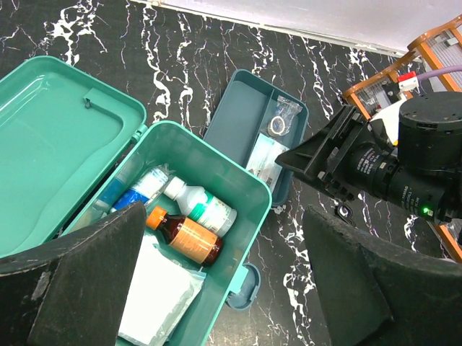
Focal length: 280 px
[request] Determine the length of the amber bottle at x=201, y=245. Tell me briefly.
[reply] Around 0.100 m long.
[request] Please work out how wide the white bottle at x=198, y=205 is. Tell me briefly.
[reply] Close to 0.042 m.
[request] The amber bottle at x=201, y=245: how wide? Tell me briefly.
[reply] Around 0.039 m, I'd say.
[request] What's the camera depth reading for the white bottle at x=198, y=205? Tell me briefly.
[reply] 0.369 m.
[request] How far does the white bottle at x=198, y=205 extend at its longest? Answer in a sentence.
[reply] It comes to about 0.101 m.
